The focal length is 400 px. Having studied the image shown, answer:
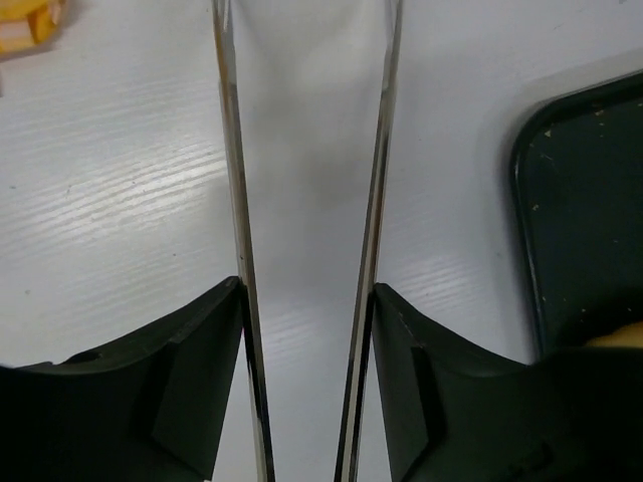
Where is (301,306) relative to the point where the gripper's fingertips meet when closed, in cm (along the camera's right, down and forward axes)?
(-0.6, 2.0, 8.7)

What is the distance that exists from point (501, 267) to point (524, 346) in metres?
0.062

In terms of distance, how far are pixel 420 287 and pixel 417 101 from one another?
0.363 ft

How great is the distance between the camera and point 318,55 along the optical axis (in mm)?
209

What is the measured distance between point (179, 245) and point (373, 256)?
0.111 metres

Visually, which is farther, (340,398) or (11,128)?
(340,398)

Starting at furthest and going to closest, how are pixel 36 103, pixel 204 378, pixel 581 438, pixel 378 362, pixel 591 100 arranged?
pixel 591 100, pixel 36 103, pixel 378 362, pixel 204 378, pixel 581 438

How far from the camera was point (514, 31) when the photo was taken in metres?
0.223

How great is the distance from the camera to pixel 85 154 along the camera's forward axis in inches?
7.90

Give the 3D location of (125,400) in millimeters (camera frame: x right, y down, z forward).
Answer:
(-32, 25, 64)

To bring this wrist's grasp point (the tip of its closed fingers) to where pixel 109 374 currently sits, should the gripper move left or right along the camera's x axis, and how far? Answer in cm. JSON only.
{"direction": "left", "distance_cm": 2.7}

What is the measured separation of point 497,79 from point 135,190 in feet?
0.697

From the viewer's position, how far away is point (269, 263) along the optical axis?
0.748 feet

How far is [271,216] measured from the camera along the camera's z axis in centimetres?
22.3

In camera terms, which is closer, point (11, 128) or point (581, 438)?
point (581, 438)

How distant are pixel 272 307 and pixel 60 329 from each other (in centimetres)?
11.7

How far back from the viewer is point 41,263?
0.208 metres

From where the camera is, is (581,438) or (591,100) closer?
(581,438)

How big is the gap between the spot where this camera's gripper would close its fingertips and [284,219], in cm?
8.2

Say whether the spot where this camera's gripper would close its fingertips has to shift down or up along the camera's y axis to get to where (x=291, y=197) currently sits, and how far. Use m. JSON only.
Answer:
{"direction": "up", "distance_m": 0.043}

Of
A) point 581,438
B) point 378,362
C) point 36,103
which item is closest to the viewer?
point 581,438

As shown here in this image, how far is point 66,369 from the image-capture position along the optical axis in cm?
6.4

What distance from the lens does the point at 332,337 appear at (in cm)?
24.4

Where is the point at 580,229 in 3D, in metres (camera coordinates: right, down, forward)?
(0.167, -0.010, 0.252)

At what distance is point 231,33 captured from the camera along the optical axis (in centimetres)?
20.0

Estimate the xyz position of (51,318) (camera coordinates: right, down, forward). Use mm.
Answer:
(-148, 41, 214)

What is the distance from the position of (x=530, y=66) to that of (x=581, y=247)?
0.119 meters
